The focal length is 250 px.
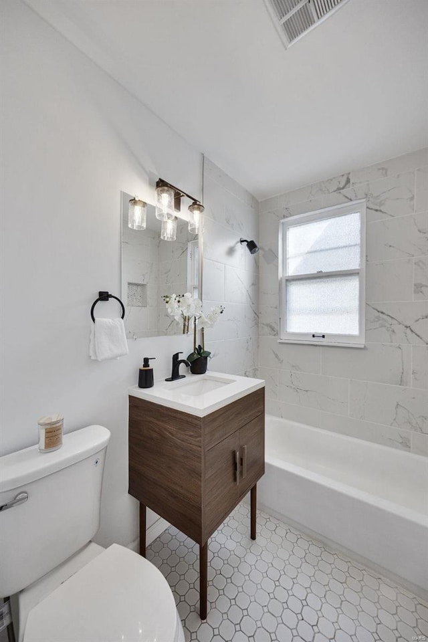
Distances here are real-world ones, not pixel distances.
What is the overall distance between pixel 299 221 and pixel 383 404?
173 cm

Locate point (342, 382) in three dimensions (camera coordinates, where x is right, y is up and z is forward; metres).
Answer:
(1.07, -0.51, 2.13)

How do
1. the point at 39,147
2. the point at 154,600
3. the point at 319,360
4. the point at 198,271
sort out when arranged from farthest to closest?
the point at 319,360
the point at 198,271
the point at 39,147
the point at 154,600

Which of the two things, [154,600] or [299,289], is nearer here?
[154,600]

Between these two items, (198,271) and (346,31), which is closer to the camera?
(346,31)

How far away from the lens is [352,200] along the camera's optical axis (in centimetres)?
207

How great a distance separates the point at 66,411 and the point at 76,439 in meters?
0.15

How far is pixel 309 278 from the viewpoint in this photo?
7.70 feet

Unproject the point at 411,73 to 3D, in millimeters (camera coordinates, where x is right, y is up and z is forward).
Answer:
(990, 1238, 1273)

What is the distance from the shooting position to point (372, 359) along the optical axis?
2.00 meters

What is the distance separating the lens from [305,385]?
232 centimetres

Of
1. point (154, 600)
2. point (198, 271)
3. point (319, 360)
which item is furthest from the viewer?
point (319, 360)

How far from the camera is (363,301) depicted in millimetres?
2047

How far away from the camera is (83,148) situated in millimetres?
1151

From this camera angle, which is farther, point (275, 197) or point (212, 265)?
point (275, 197)

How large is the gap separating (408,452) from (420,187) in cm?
191

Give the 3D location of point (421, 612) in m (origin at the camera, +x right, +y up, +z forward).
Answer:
(0.95, -1.33, 1.16)

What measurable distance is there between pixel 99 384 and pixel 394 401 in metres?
2.05

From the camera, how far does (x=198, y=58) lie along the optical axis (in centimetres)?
120

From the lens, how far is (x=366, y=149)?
183 centimetres

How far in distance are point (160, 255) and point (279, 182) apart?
1463mm

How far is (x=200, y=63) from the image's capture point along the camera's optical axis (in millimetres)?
1223

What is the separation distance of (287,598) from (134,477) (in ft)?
3.06
